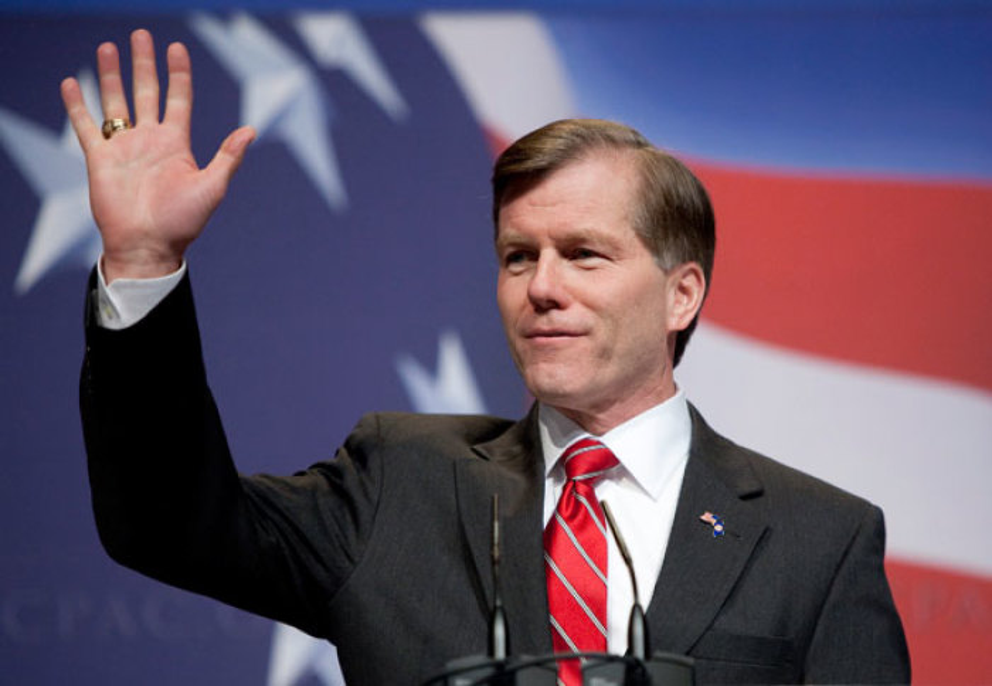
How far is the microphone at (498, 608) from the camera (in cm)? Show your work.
Opposite edges: (494, 496), (500, 660)
Physical size across the line of sight: about 13.8 cm
Apparent size = sqrt((500 - 494)^2 + (660 - 496)^2) = 164 px
Focal length: about 8980 px
Depth = focal length * physical size / apparent size = 8980 * 13.8 / 164 = 755.6 cm
